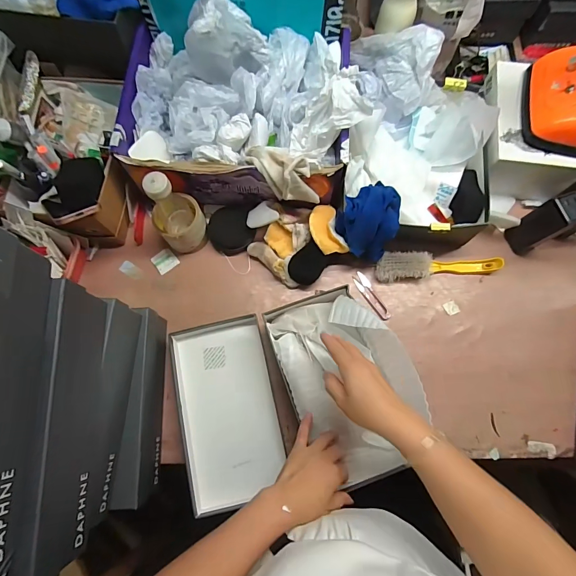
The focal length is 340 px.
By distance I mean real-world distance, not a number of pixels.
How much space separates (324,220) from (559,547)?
1.765ft

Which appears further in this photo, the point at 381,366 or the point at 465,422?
the point at 465,422

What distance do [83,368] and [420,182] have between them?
0.631 m

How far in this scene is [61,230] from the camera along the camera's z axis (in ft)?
2.077

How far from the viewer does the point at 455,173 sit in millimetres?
668

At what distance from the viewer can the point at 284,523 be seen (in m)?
0.393

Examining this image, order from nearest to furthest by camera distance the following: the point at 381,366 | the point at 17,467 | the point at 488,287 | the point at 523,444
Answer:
the point at 17,467, the point at 381,366, the point at 523,444, the point at 488,287

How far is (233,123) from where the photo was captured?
0.610 meters

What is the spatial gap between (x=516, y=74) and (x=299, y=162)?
46.4cm

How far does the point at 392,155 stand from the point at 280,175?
25.1 centimetres

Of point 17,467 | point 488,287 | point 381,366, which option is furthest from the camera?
point 488,287

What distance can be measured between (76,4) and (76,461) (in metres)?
0.734

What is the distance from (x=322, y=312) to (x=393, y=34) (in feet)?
1.735

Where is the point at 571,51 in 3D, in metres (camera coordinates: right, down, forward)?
(0.480, -0.399, 0.597)

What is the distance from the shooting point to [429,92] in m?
0.685

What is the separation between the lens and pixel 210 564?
0.333 meters

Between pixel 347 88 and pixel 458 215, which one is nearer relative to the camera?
pixel 347 88

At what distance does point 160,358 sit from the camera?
613 mm

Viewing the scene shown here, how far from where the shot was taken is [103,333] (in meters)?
0.448

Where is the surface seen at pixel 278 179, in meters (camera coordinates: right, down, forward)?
(-0.015, -0.179, 0.573)

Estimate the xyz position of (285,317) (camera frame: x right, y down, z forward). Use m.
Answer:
(-0.003, 0.052, 0.579)

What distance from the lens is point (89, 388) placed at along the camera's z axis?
404 mm

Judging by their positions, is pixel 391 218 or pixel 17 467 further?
pixel 391 218
